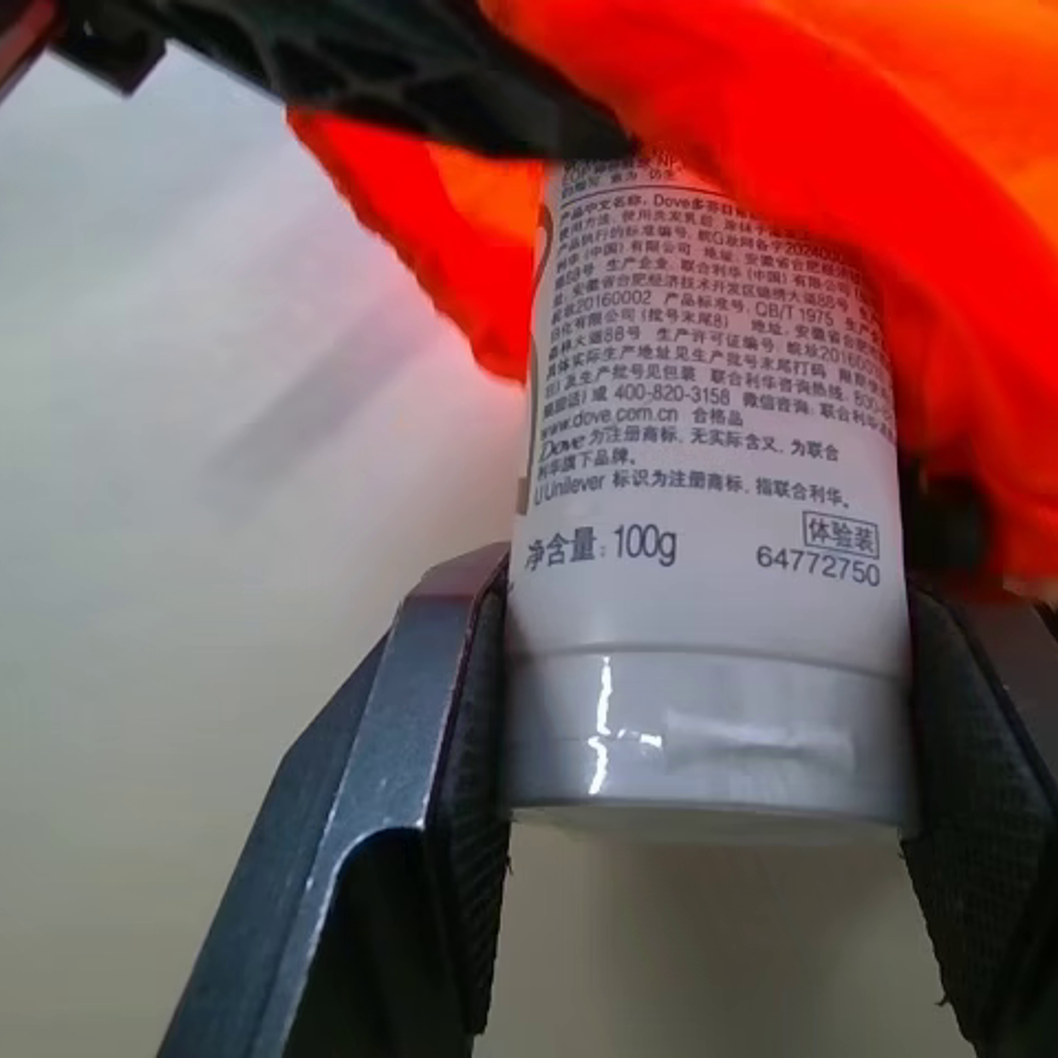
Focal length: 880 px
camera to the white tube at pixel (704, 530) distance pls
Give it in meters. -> 0.075
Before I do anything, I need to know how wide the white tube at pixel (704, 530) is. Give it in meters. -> 0.037
